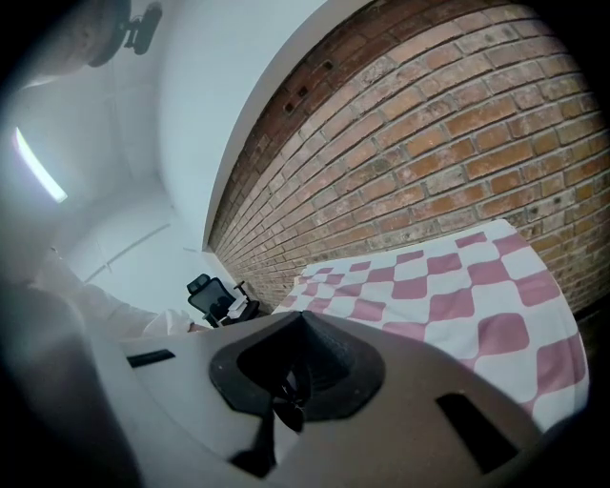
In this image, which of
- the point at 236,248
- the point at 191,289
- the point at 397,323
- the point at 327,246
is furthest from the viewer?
the point at 191,289

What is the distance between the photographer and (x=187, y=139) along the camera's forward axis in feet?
2.097

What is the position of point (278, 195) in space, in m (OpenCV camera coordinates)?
(-0.128, -0.221, 0.658)

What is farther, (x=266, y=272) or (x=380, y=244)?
(x=266, y=272)

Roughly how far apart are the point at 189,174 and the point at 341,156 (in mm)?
1115

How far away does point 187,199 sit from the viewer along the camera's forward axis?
1175 millimetres

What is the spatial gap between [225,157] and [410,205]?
751 millimetres

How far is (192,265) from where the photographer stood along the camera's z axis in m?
1.953

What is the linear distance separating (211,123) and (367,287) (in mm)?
885

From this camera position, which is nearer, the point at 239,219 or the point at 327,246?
the point at 327,246

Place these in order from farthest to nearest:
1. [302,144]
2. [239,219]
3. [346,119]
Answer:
[239,219], [302,144], [346,119]

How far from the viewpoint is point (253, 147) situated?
0.582 m

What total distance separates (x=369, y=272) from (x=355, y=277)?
0.168ft

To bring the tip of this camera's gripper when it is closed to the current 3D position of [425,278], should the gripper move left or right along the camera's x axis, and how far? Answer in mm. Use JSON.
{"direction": "right", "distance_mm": 287}

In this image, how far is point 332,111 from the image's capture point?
0.346 metres

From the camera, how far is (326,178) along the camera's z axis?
484 millimetres

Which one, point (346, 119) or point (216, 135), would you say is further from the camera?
point (216, 135)

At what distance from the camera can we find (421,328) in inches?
7.55

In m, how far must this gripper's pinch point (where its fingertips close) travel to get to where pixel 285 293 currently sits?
1.177

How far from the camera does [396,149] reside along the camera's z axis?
1.035 feet

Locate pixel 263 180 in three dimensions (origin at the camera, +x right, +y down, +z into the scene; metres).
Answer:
(-0.207, -0.303, 0.660)

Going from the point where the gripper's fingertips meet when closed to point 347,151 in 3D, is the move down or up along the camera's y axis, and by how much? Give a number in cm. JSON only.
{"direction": "up", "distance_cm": 33.7}

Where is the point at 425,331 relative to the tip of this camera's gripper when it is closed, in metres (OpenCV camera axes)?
(0.214, 0.100, 0.076)

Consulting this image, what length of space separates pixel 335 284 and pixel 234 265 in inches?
61.74

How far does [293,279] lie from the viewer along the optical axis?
0.998 metres

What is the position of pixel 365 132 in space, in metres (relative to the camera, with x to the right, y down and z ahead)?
(0.170, -0.313, 0.336)

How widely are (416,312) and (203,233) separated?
1712 millimetres
